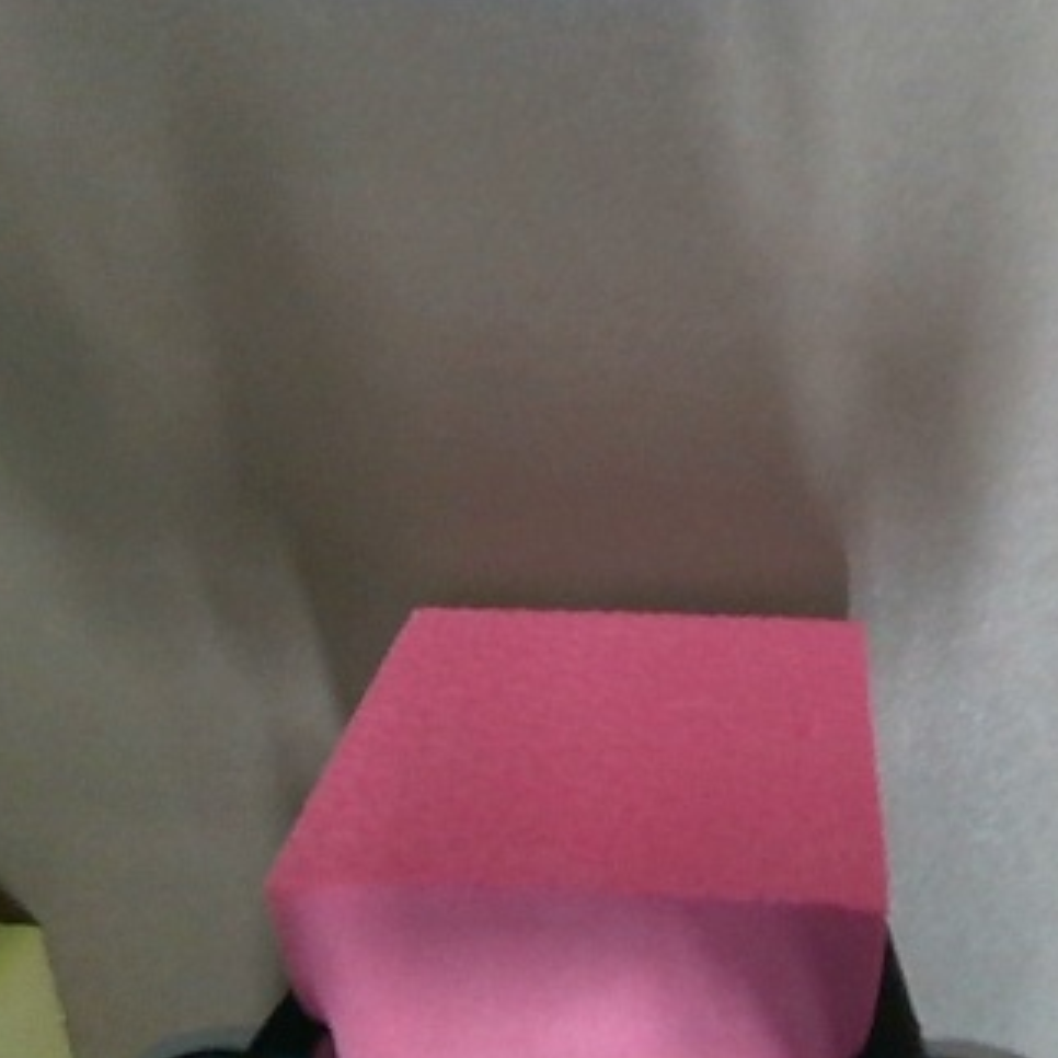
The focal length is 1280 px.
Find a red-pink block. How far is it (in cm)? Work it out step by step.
Position in the image: (576, 892)
Opposite edges: (287, 957), (878, 957)
Size in pixels = 878 - 287 = 591 px
Real size ≈ 5.6 cm
Distance from the camera = focal length × real size / size in pixels = 1280 × 5.6 / 591 = 12.1 cm
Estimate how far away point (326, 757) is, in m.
0.186
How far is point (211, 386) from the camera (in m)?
0.165
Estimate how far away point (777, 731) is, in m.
0.142
